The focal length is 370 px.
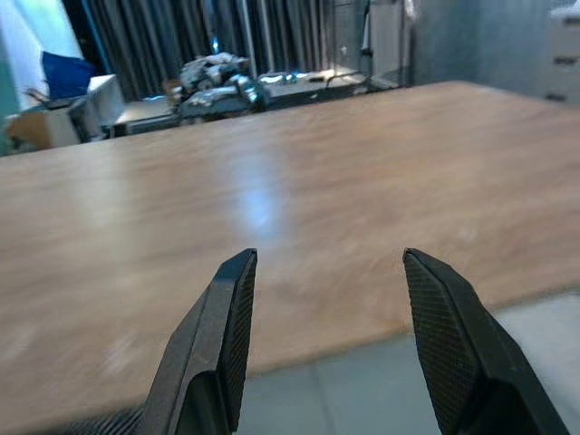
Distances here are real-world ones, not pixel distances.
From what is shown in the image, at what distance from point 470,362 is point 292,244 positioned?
0.852ft

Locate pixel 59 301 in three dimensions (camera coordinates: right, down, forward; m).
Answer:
(-0.186, 0.071, 0.292)

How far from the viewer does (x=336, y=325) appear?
0.239 meters

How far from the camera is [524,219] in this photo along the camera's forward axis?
0.319 m

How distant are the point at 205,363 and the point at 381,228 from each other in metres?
0.282

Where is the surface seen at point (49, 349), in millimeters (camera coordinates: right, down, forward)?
(-165, 93, 248)

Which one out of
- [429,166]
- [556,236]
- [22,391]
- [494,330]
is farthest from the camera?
[429,166]

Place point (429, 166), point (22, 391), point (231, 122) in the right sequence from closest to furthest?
1. point (22, 391)
2. point (429, 166)
3. point (231, 122)

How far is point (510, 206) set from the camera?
13.40 inches

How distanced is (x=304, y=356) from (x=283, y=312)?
0.130ft

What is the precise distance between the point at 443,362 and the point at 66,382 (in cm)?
23.4

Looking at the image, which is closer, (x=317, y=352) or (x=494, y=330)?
(x=494, y=330)

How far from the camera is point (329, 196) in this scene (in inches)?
15.72

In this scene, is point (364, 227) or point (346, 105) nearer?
point (364, 227)

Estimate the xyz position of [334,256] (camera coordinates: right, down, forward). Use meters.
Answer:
(0.036, 0.036, 0.303)

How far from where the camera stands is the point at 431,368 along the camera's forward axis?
0.086m

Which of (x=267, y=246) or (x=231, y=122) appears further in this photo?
(x=231, y=122)

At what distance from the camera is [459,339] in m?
0.072

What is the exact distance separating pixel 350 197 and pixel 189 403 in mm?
343

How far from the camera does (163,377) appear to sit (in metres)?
0.066

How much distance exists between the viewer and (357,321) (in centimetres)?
24.1

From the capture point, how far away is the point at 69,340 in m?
0.253

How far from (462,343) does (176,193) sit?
420 millimetres
